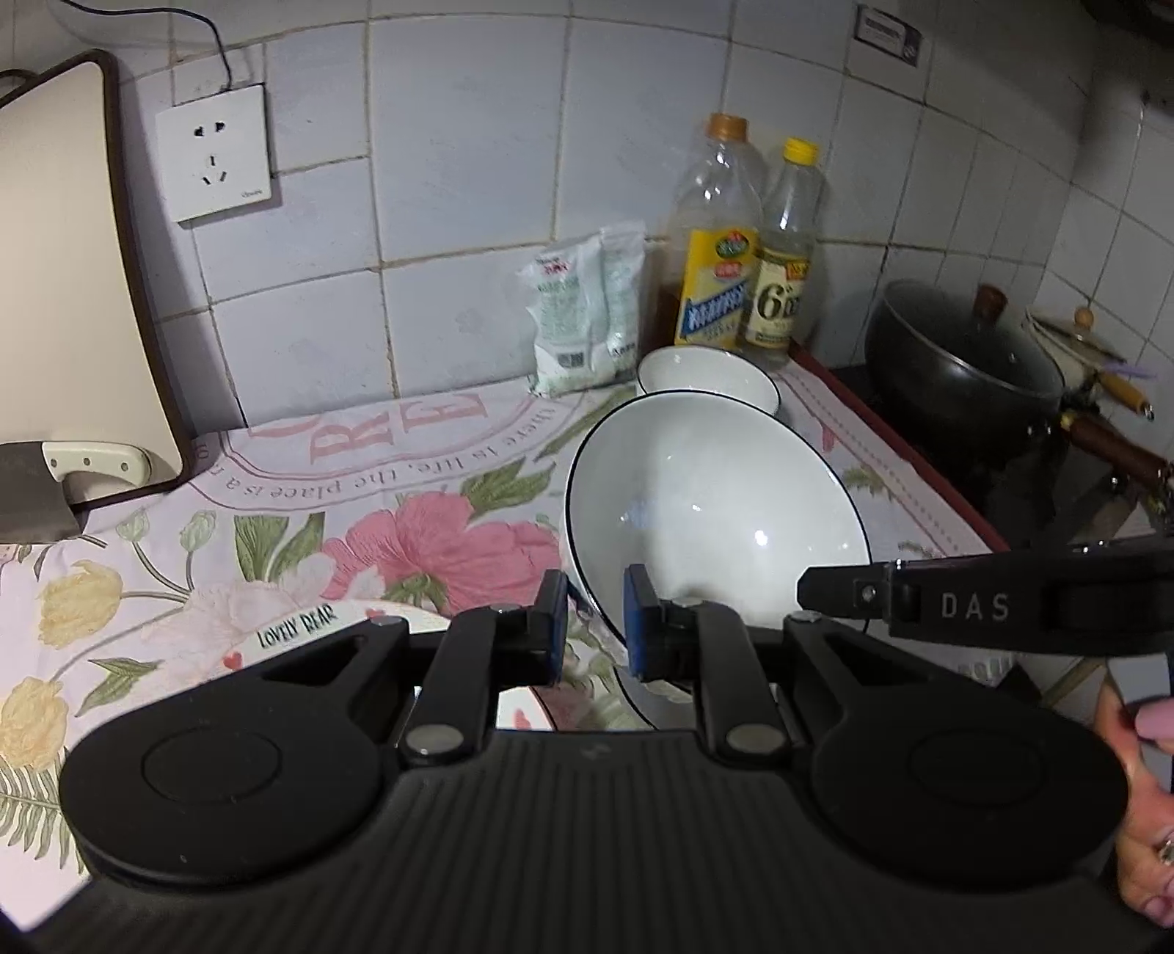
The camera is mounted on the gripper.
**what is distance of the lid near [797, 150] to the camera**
43.0 cm

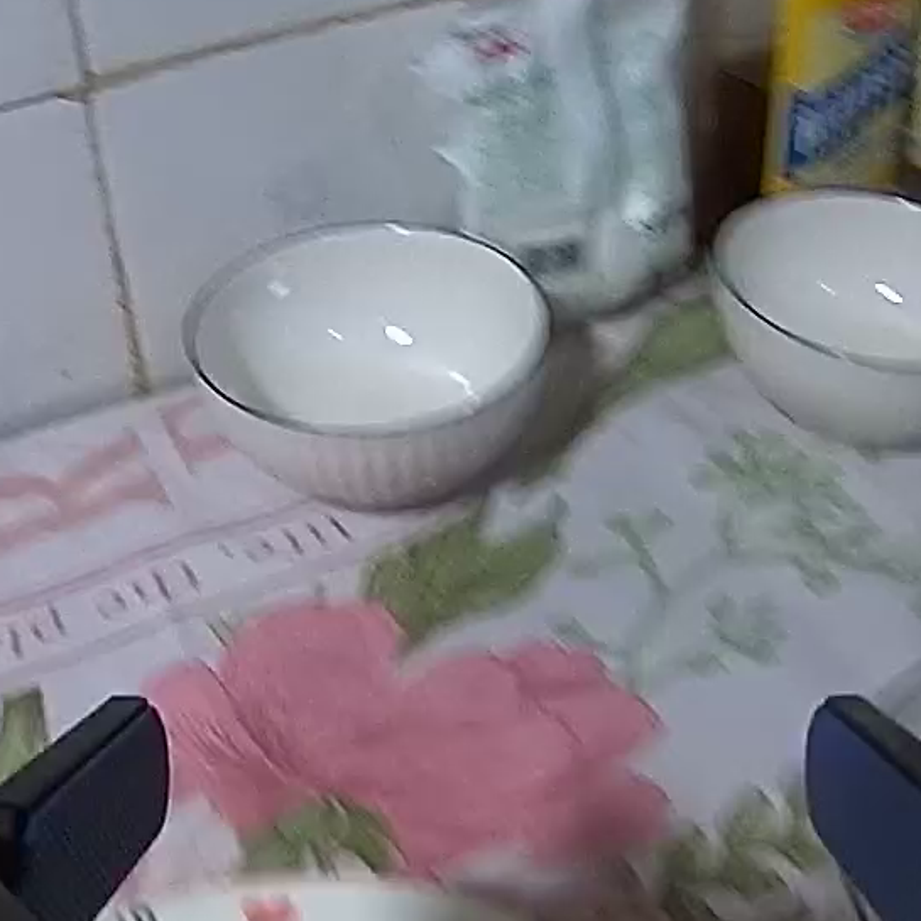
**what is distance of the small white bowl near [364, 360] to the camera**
45.6 cm

